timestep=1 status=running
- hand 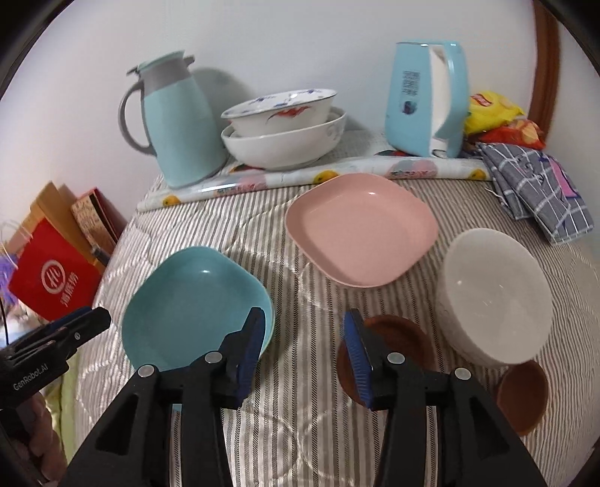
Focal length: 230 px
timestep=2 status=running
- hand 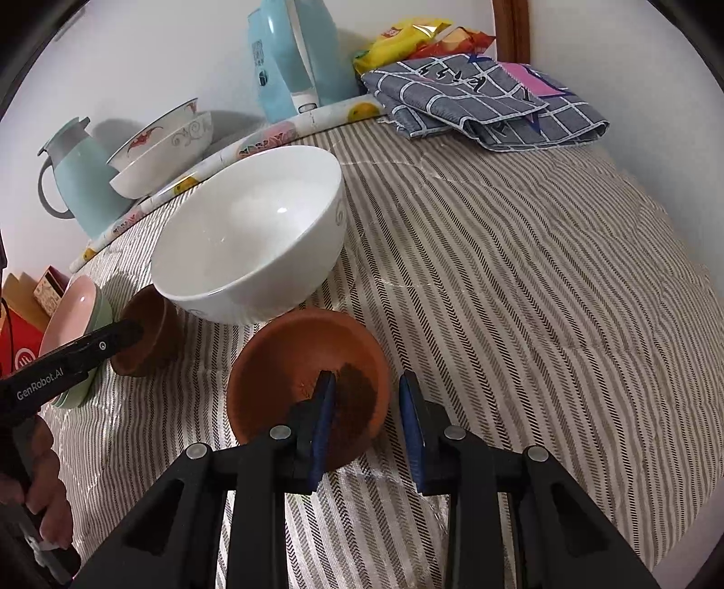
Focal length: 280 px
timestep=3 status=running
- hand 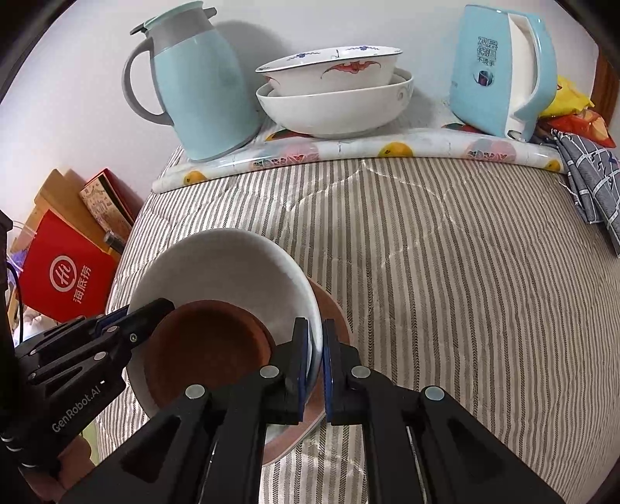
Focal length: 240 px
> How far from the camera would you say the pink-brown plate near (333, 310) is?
about 132mm
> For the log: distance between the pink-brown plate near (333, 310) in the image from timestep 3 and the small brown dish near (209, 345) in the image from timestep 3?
about 73mm
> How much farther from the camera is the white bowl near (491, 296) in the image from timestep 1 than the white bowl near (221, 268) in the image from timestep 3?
38mm
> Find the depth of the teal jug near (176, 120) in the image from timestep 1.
about 269mm
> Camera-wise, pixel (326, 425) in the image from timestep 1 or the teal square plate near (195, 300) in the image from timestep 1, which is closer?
pixel (326, 425) in the image from timestep 1
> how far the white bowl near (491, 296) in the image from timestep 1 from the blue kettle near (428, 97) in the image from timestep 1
about 275mm
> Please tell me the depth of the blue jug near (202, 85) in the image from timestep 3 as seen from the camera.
about 205mm
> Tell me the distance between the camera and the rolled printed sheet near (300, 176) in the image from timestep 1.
about 296mm
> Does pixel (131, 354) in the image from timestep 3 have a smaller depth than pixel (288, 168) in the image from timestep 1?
yes
